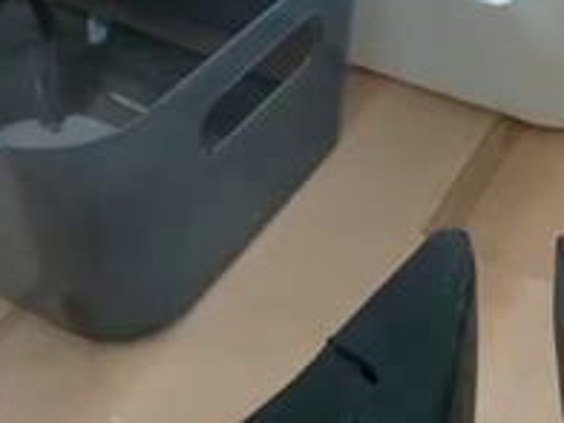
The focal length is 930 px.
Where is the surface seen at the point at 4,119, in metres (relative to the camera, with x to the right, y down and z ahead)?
(-0.103, -0.036, 0.371)

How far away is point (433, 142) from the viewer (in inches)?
13.10

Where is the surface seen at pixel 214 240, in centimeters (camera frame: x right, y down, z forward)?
(-1.9, 0.8, 28.4)

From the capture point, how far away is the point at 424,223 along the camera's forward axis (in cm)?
30.7

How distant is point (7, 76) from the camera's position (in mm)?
387

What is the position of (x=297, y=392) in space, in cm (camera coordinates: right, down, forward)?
(0.1, 1.3, 7.1)

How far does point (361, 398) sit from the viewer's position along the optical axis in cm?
6.9

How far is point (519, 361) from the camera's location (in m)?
0.27

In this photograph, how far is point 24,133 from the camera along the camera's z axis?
0.37 meters

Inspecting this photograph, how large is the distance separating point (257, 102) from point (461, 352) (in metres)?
0.23

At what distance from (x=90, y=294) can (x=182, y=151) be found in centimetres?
4.9

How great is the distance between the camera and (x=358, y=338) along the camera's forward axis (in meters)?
0.08

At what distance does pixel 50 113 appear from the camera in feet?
1.22

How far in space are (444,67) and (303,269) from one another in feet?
0.31

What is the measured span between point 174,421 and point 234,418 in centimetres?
1.6

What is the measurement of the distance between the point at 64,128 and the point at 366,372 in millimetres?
308

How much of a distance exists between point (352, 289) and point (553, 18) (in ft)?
0.36

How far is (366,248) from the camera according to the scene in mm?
301
